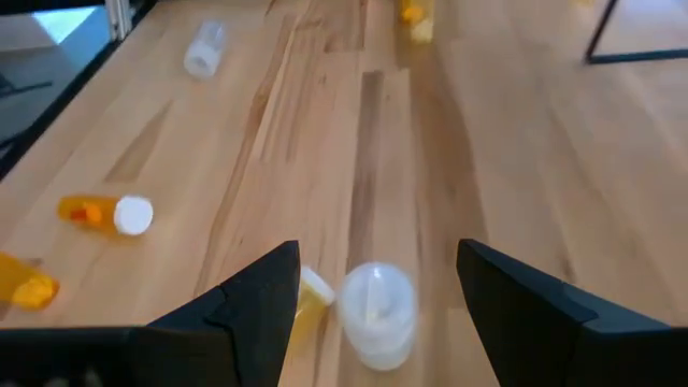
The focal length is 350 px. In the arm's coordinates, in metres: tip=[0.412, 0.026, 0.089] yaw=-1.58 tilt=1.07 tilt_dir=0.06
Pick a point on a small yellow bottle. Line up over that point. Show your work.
Small yellow bottle: pixel (312, 292)
Going straight down, the gripper lands at: (391, 330)
Gap right in the picture ≈ -0.041 m
Gap up in the picture ≈ 0.026 m
Picture right, in the arm's axes = (cos(yaw), sin(yaw)) = (cos(-1.58), sin(-1.58)) = (-0.009, -1.000)
Picture up, in the arm's axes = (-sin(yaw), cos(yaw)) = (1.000, -0.009)
Move = gap right · picture right + gap up · picture up = -0.041 · (-0.009, -1.000) + 0.026 · (1.000, -0.009) = (0.026, 0.041) m
Target = tip + move = (0.412, 0.026) + (0.026, 0.041) = (0.438, 0.067) m
Length of the move = √(0.026² + 0.041²) = 0.049 m
Lined up already (within 0.02 m)? 0.049 ≥ 0.02, so no
